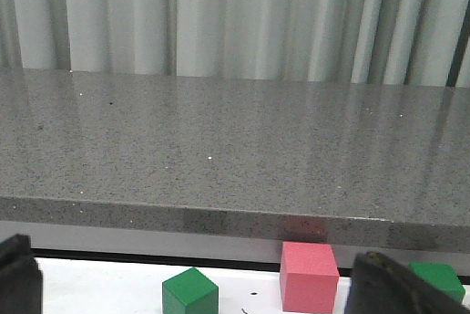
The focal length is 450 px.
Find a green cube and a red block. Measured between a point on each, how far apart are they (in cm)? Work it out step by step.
Green cube: pixel (189, 293), depth ≈ 50.2 cm
Red block: pixel (310, 275), depth ≈ 51.8 cm
Offset across the image ≈ 14.1 cm
Depth offset = 51.8 − 50.2 = 1.6 cm
Straight-line distance = √(offset across the image² + depth offset²) = √(14.1² + 1.6²) = 14.2 cm
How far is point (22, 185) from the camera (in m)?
0.624
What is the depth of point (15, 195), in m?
0.599
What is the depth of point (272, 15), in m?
1.069
